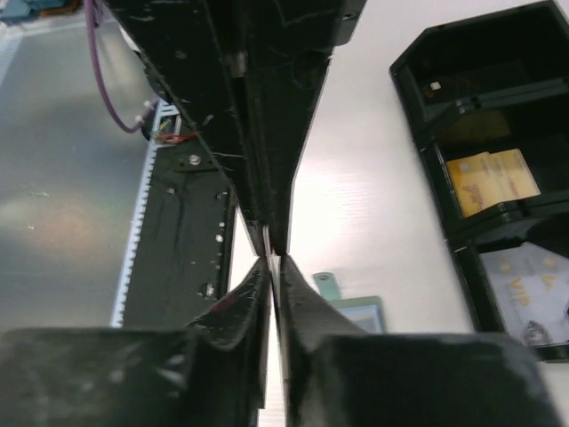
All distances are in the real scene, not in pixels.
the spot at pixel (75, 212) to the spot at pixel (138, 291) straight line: 0.17 m
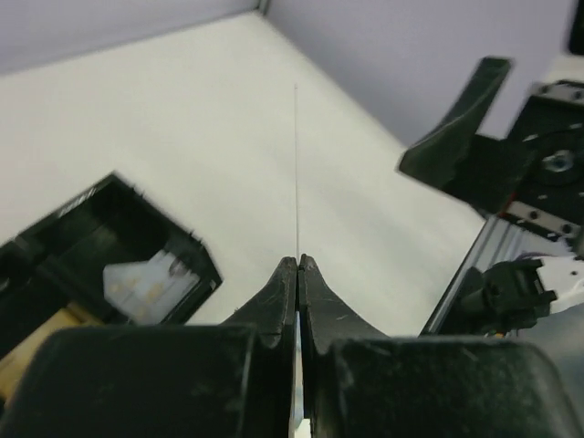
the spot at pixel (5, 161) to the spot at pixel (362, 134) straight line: 0.60 m
